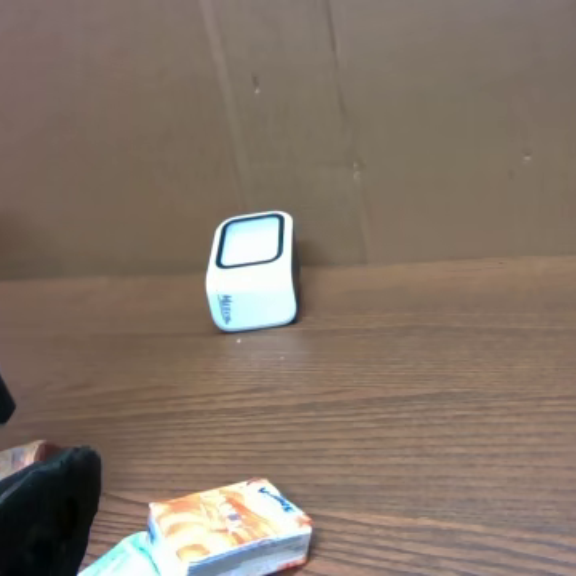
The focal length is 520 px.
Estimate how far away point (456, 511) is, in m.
0.30
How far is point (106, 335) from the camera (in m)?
0.58
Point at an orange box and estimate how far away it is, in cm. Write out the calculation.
Position in the image: (231, 530)
Endpoints: (154, 551), (305, 516)
Size in pixels = √((305 - 154)² + (551 - 516)²) = 155 px
Real size ≈ 7.8 cm
Depth = focal length · real size / size in pixels = 520 · 7.8 / 155 = 26.2 cm
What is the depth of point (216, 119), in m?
0.62
